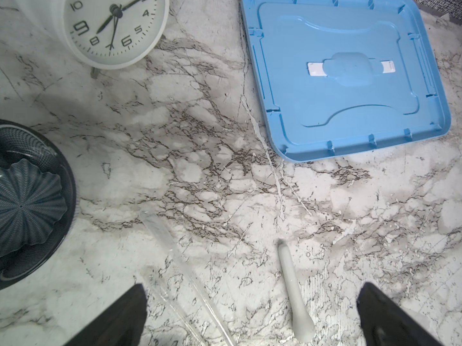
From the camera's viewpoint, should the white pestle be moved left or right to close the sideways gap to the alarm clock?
left
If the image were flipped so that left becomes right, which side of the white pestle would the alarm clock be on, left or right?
right
